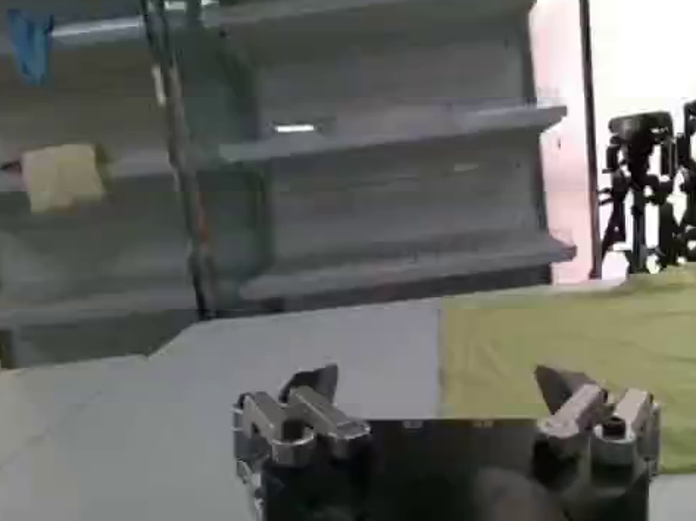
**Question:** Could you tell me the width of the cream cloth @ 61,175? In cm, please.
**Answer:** About 19.9 centimetres.

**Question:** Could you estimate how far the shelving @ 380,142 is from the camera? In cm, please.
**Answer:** Its depth is about 121.4 centimetres.

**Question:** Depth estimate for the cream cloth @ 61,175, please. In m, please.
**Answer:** Roughly 1.232 metres from the viewpoint.

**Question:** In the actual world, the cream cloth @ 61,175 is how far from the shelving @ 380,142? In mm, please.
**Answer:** 823 millimetres

